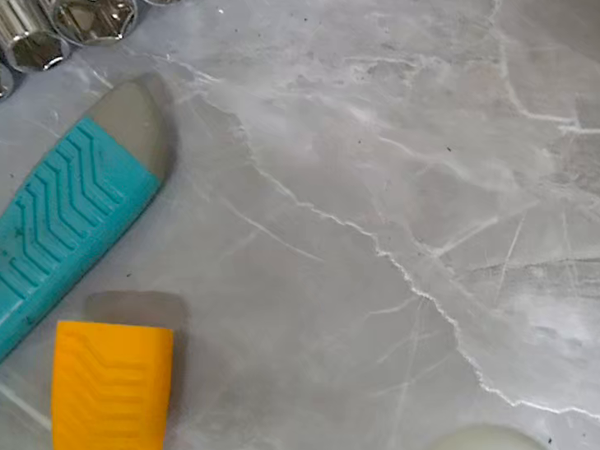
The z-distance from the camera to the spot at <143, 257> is 22 centimeters.
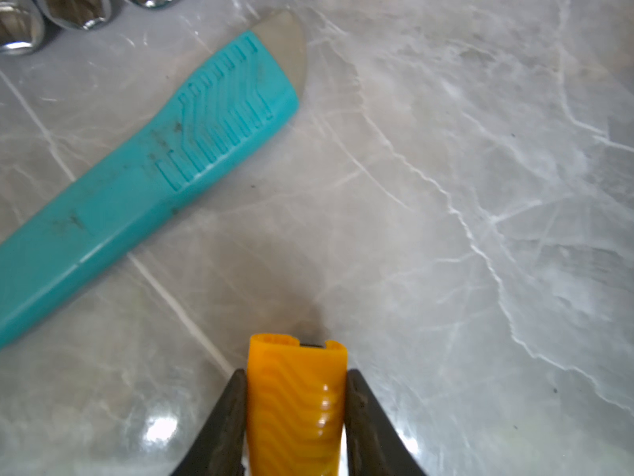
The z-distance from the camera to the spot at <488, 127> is 13 centimeters.
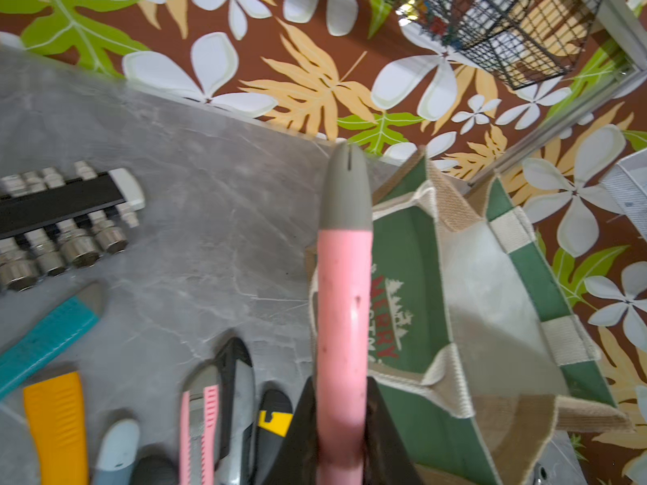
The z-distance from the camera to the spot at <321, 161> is 53 centimeters.
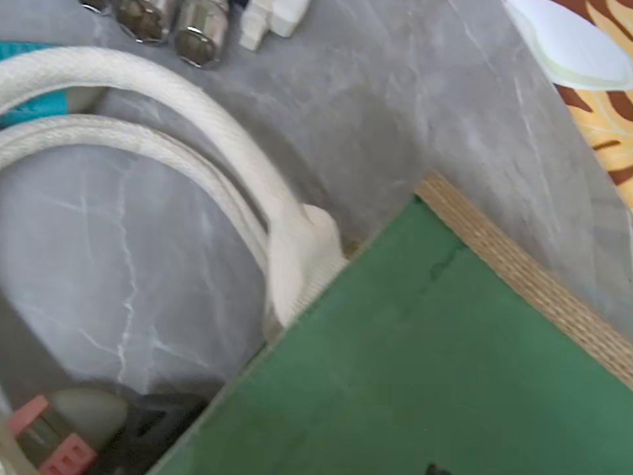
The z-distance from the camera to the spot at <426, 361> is 16 centimeters.
